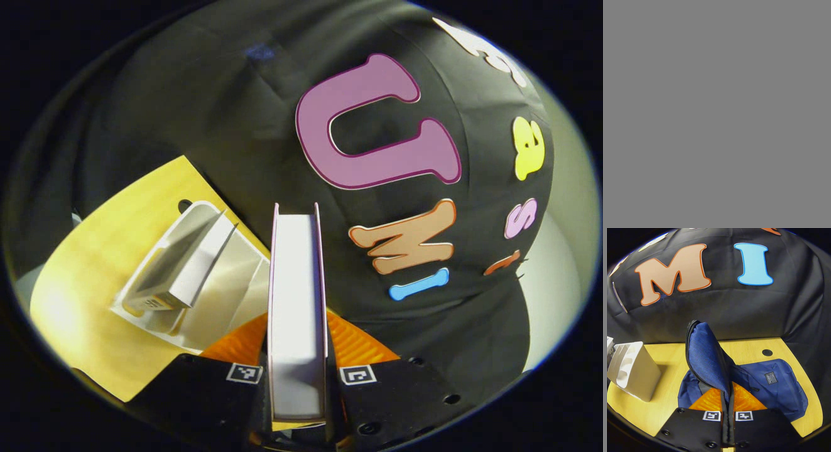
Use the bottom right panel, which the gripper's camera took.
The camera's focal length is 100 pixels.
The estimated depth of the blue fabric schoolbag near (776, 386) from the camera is 241 mm.
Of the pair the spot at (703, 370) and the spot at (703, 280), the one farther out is the spot at (703, 280).
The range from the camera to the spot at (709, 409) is 71 mm.
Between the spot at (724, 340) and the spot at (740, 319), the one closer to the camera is the spot at (740, 319).
